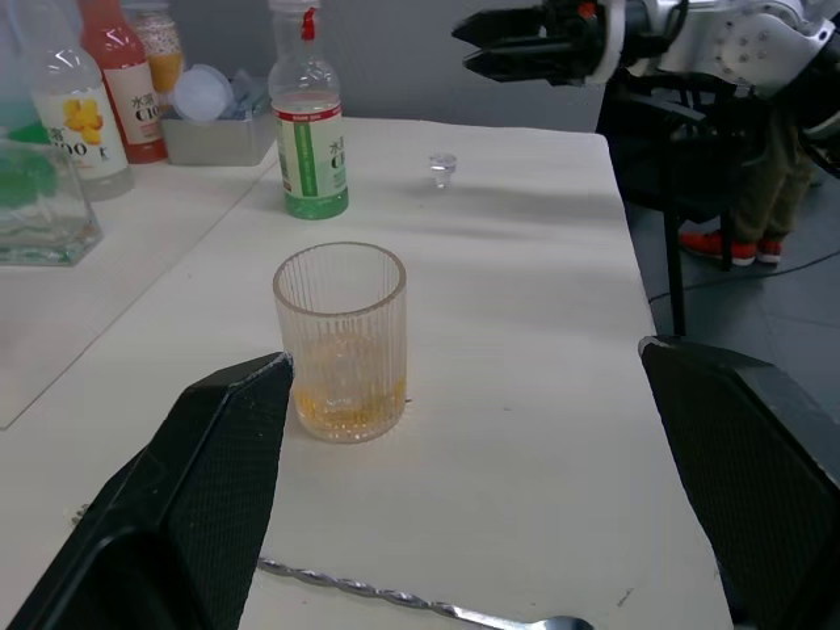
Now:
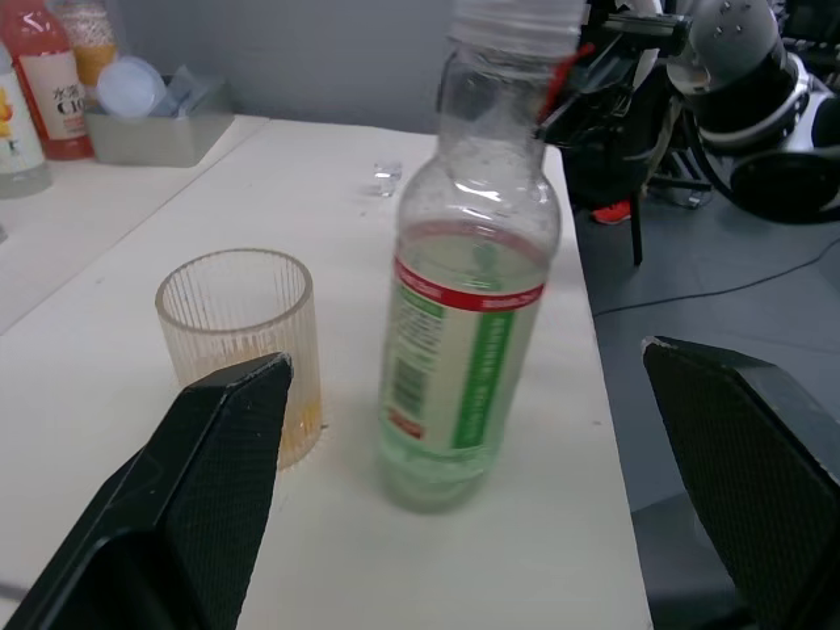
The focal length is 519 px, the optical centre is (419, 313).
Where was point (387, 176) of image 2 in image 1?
[442, 169]
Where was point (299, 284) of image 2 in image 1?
[395, 273]
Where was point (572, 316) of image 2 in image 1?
[629, 299]
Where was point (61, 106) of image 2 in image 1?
[138, 114]
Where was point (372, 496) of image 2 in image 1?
[456, 462]
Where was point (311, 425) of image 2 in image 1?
[400, 399]
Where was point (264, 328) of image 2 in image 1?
[363, 313]
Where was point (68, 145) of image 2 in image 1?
[144, 148]
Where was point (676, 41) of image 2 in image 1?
moved
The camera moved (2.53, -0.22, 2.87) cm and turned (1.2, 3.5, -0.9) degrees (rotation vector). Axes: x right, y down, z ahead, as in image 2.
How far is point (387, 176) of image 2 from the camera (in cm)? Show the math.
Match in image 1: (442, 169)
Lens distortion: small
Without the rotation = (442, 169) rotated by (-1.2, -3.5, 0.9) degrees = (412, 181)
Parallax in x = 412 - 387 = 25 px
Pixels from centre = 412 - 419 = -7 px
Depth = (focal length * move right - pixels from centre * move ahead) / parallax = (519 * 2.53 - (-7) * 2.87) / 25 = (1313.07 - (-20.09)) / 25 = 1333.16 / 25 = 53.3 cm
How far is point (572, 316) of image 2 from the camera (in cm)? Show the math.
Match in image 1: (629, 299)
Lens distortion: small
Without the rotation = (629, 299) rotated by (-1.2, -3.5, 0.9) degrees = (593, 313)
Parallax in x = 593 - 572 = 21 px
Pixels from centre = 593 - 419 = 174 px
Depth = (focal length * move right - pixels from centre * move ahead) / parallax = (519 * 2.53 - 174 * 2.87) / 21 = (1313.07 - 499.38) / 21 = 813.69 / 21 = 38.7 cm
